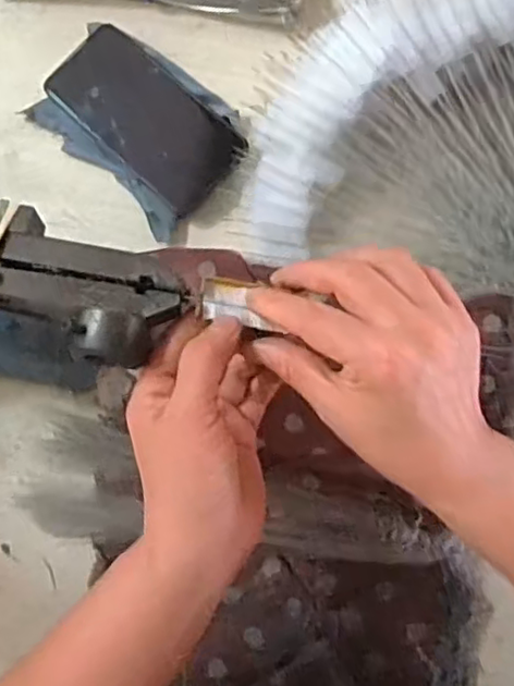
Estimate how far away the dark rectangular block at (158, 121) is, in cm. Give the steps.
Edge pixels: (77, 46), (221, 182)
Physical size ≈ 15.6 cm
Size in the image = √((221 - 77)² + (182 - 46)²) = 198 px
Focal length ≈ 710 px
Distance = focal length × physical size / size in the image = 710 × 15.6 / 198 = 55.9 cm
